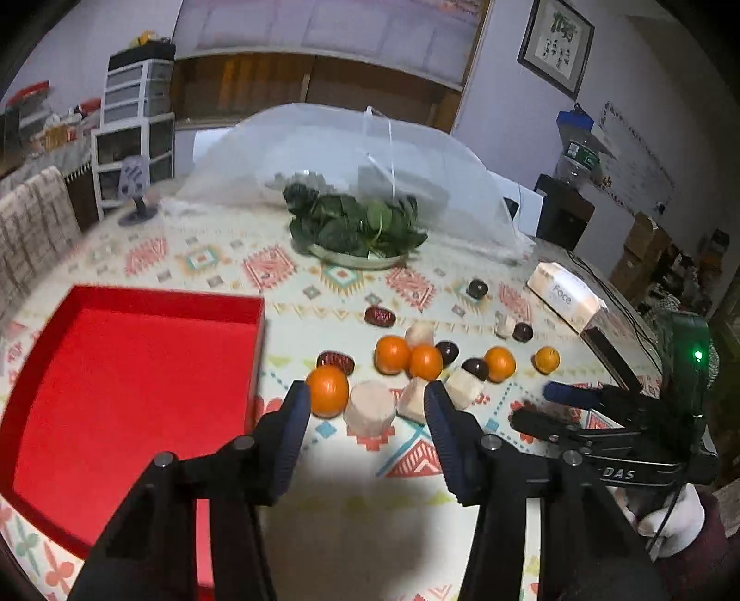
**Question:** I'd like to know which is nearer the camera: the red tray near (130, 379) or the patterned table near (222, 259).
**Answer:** The red tray sits closer.

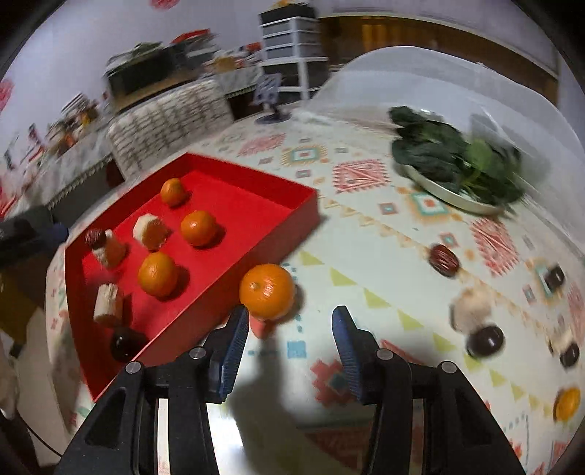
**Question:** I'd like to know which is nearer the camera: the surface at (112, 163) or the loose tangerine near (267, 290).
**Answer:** The loose tangerine near (267, 290) sits closer.

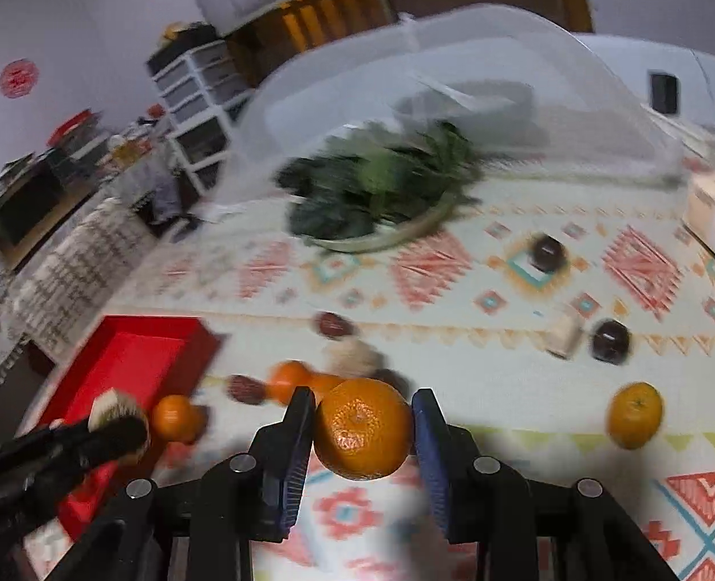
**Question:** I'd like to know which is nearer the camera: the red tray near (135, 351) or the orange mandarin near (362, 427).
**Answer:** The orange mandarin sits closer.

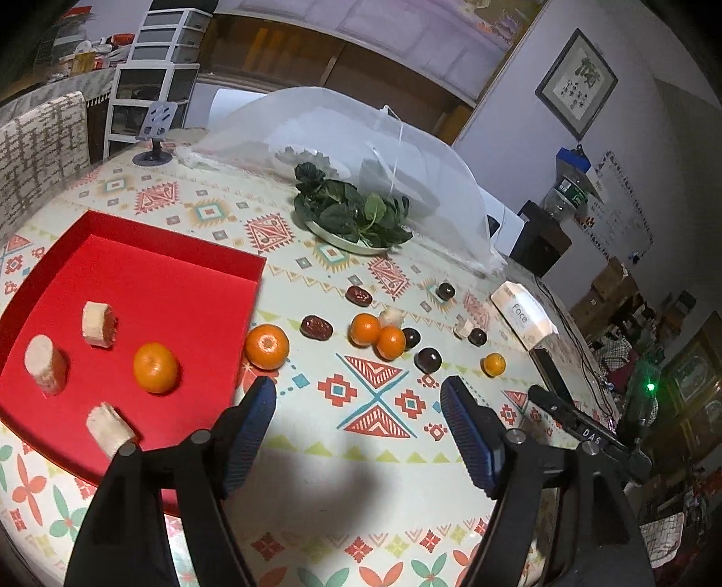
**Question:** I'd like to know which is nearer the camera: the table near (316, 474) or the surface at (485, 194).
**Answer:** The table near (316, 474) sits closer.

